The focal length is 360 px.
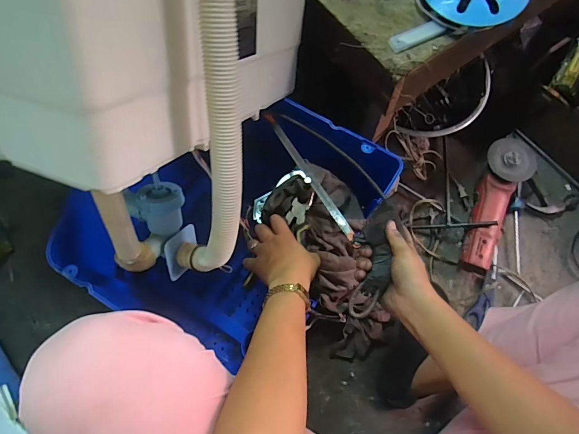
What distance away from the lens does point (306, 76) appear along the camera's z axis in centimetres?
90.2

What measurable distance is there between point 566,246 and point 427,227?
305 mm

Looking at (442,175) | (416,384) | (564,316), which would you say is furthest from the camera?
(442,175)

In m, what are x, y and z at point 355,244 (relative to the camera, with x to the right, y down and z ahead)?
(0.091, 0.039, 0.492)

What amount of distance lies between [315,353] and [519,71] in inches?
29.05

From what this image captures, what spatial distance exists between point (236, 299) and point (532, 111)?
75.1cm

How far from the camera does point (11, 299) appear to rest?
74.0 cm

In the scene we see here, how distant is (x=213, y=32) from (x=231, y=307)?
19.91 inches

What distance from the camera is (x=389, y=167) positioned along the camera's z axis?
1.918 ft

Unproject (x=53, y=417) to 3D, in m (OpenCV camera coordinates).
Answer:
(-0.172, 0.147, 0.264)

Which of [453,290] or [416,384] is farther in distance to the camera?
[453,290]

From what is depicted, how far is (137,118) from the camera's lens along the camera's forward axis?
325mm

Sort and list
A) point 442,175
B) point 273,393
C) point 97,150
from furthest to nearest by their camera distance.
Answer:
point 442,175
point 273,393
point 97,150

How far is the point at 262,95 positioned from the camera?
536 millimetres

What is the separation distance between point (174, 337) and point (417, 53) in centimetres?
49.4

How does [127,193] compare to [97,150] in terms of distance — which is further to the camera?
[127,193]

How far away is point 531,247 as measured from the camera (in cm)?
76.1

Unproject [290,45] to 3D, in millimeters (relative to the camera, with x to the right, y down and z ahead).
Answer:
(2, -265, 566)

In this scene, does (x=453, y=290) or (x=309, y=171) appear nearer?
(x=309, y=171)

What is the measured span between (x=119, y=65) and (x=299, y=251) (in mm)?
323

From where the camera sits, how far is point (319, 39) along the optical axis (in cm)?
84.2

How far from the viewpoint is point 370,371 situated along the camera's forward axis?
68.7 cm

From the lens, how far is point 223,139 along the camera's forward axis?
1.179 feet
